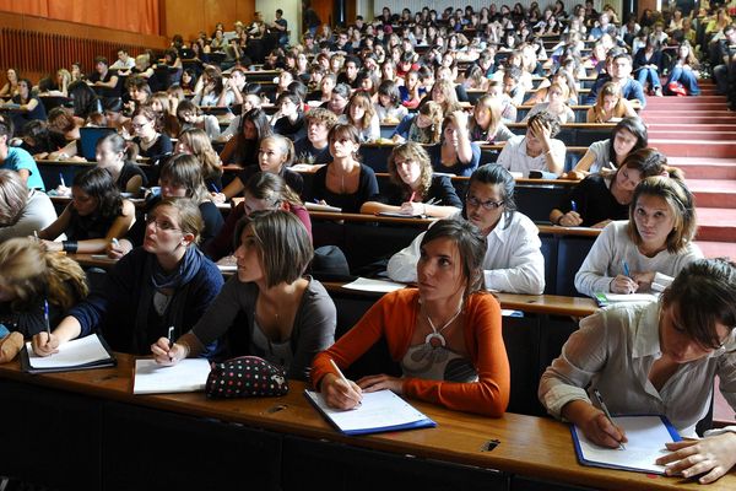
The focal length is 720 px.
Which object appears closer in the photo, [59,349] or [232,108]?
[59,349]

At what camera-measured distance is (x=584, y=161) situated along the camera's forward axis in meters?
4.73

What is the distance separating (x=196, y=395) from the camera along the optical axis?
171cm

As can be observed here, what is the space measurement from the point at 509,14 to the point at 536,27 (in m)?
1.63

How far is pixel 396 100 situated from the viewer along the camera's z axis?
7.75 metres

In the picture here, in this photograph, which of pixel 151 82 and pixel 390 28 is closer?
pixel 151 82

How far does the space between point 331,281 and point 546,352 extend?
0.90 metres

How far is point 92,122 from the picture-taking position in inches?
319

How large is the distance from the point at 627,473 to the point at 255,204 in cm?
215

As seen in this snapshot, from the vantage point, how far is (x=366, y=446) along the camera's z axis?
1484 mm

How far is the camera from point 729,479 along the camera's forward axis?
1.31 meters

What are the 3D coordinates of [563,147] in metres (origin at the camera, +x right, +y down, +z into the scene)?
(1.33, -0.66, 4.89)

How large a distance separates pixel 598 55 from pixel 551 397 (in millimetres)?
9627

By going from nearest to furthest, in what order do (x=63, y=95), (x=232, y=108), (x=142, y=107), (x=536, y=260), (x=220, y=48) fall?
1. (x=536, y=260)
2. (x=142, y=107)
3. (x=232, y=108)
4. (x=63, y=95)
5. (x=220, y=48)

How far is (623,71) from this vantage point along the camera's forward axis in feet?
24.1

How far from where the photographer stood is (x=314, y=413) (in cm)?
162

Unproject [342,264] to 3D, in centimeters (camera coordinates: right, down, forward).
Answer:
(-10, 8, 288)

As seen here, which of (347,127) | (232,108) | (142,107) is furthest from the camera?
(232,108)

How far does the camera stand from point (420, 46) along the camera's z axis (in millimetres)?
14961

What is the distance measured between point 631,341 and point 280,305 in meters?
1.03

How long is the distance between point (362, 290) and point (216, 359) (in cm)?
59

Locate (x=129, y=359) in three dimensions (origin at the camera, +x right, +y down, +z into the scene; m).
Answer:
(-0.67, 0.32, 2.01)
